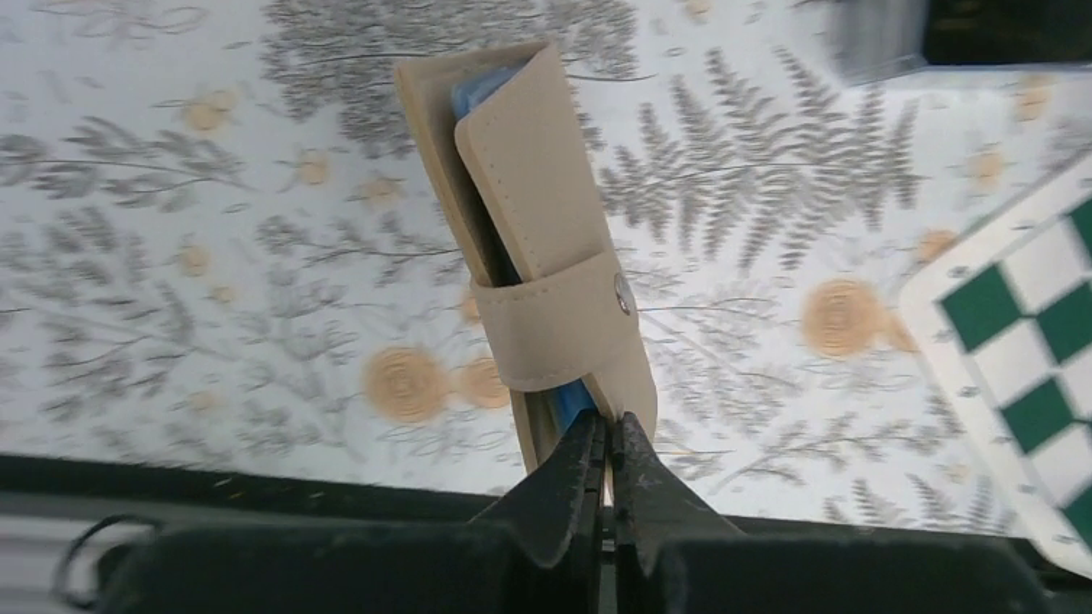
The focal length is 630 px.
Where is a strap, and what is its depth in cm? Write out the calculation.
Pixel: (561, 320)
Edges: (490, 340), (633, 305)
Apparent size = √((633 - 490)² + (340 - 305)²) = 147 px
Physical size ≈ 3.0 cm
Distance = focal length · physical size / apparent size = 630 · 3.0 / 147 = 12.9 cm
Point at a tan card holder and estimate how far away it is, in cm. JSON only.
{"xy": [504, 161], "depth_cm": 11.0}
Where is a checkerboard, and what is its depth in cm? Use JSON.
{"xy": [1068, 310], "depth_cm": 31.7}
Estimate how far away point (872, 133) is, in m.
0.286
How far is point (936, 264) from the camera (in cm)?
30.5
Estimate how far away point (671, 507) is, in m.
0.087
